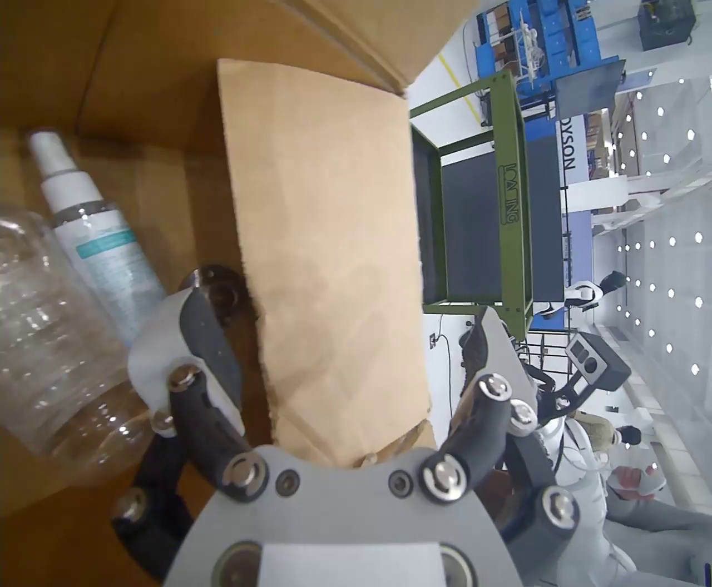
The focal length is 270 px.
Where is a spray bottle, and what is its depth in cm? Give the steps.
Pixel: (95, 234)
Edge pixels: (64, 250), (123, 215)
Apparent size = sqrt((123 - 64)^2 + (250 - 215)^2) = 69 px
Actual size ≈ 3.5 cm
Distance from the camera = focal length * actual size / apparent size = 270 * 3.5 / 69 = 13.7 cm
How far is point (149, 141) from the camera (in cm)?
18.5
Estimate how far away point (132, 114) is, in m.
0.150
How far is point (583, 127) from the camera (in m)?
4.379
